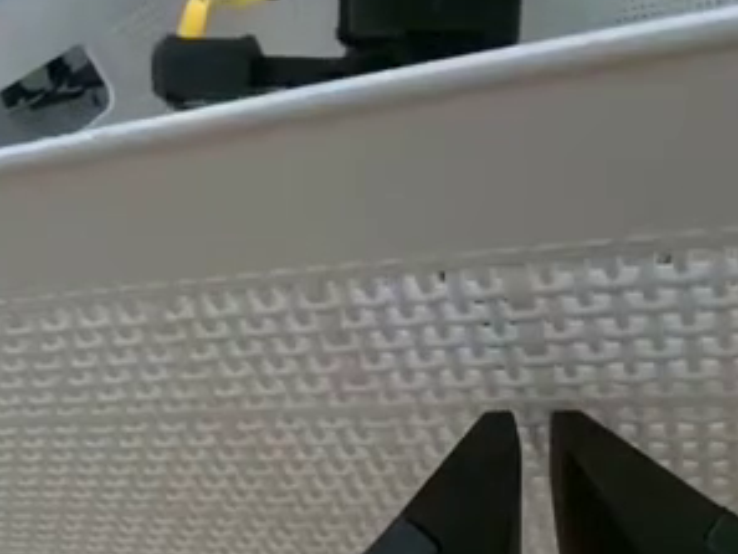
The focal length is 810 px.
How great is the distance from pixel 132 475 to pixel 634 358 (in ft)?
0.305

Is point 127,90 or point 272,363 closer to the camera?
point 272,363

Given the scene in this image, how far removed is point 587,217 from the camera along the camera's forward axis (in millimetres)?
85

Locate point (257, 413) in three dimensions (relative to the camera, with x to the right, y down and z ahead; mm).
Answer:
(-17, 21, 124)

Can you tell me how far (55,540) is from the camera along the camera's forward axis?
0.171m

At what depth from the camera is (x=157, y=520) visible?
0.154 metres

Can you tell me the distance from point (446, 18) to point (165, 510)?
160mm

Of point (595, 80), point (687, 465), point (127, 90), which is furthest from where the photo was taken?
point (127, 90)

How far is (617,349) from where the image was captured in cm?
9.5

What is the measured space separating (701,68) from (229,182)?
0.178ft

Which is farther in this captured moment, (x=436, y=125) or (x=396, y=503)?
(x=396, y=503)

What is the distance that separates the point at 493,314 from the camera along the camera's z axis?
0.098 meters

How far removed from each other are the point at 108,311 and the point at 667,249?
7.7 centimetres

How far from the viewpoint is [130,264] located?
11.1 centimetres

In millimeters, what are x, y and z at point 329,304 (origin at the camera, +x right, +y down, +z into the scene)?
(-5, 4, 105)

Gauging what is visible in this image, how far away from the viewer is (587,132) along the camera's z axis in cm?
7.9

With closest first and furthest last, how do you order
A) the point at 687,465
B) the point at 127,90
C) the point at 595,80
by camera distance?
1. the point at 595,80
2. the point at 687,465
3. the point at 127,90

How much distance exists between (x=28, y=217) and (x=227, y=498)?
5.9 centimetres

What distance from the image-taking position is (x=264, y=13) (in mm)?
381

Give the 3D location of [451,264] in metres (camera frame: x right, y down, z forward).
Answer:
(0.010, -0.001, 0.095)

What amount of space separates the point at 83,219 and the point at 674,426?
8.1 cm

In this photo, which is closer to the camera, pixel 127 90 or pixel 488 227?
pixel 488 227

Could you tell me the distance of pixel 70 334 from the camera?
124 mm
